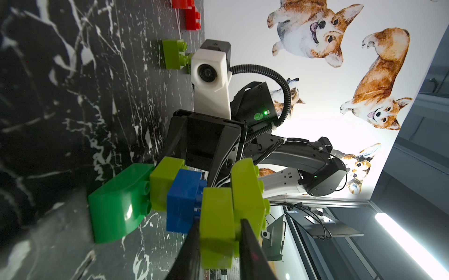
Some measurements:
Measure the gap from the fingertips to the blue brick at x=183, y=198. Reply in plain English.
Measured from the fingertips, the blue brick at x=183, y=198 is 30 millimetres away.
